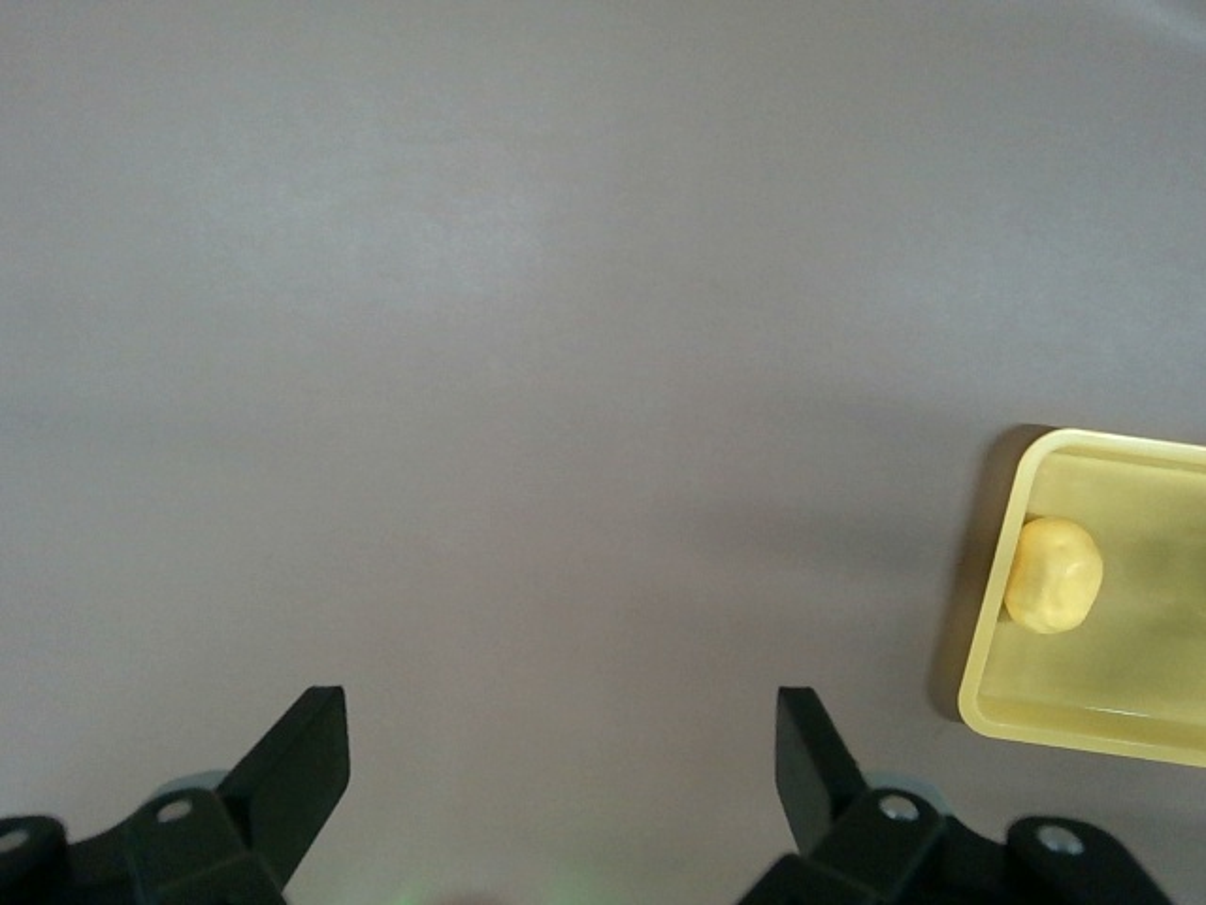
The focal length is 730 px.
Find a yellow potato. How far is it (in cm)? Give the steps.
Location: (1058, 570)
Edges: (1041, 631), (1070, 520)
Size in pixels = √((1070 - 1041)² + (631 - 520)²) = 115 px
Physical size ≈ 8.8 cm
Distance = focal length × physical size / size in pixels = 730 × 8.8 / 115 = 55.9 cm
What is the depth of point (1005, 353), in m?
0.551
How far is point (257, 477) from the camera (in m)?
0.604
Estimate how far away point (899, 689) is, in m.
0.612
